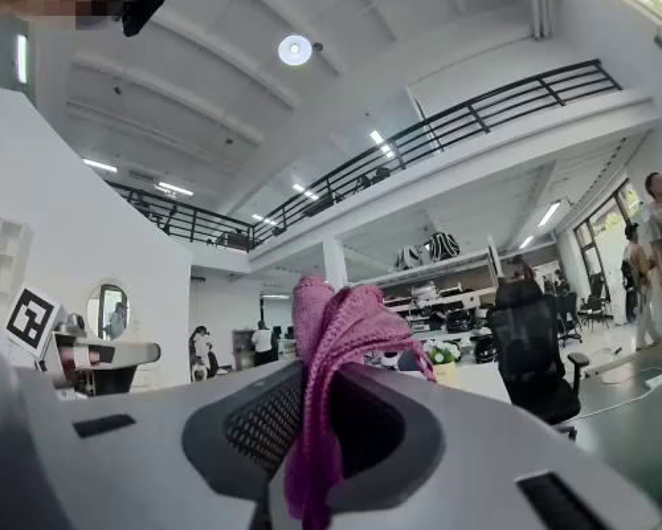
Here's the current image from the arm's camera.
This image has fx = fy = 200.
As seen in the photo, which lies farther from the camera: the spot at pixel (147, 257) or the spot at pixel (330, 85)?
That would be the spot at pixel (330, 85).
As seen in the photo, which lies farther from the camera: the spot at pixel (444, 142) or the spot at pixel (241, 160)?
That would be the spot at pixel (241, 160).
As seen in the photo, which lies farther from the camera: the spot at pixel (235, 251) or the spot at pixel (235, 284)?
That would be the spot at pixel (235, 284).
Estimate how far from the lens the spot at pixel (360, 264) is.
Looks like 5.51 meters.
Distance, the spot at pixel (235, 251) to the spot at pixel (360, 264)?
Roughly 3.29 meters in a straight line.
